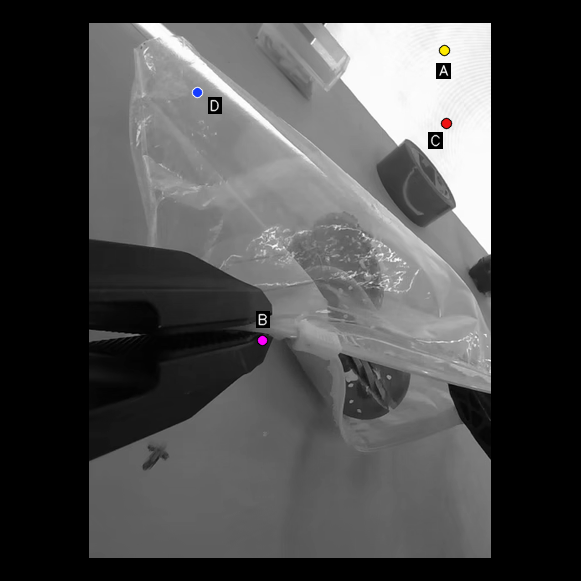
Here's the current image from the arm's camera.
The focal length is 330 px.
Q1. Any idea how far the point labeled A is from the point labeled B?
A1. 83.7 cm

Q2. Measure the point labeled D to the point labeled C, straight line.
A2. 70.0 cm

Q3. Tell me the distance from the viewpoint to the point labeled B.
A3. 8.4 cm

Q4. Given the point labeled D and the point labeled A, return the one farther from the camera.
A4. the point labeled A

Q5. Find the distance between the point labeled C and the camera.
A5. 73.9 cm

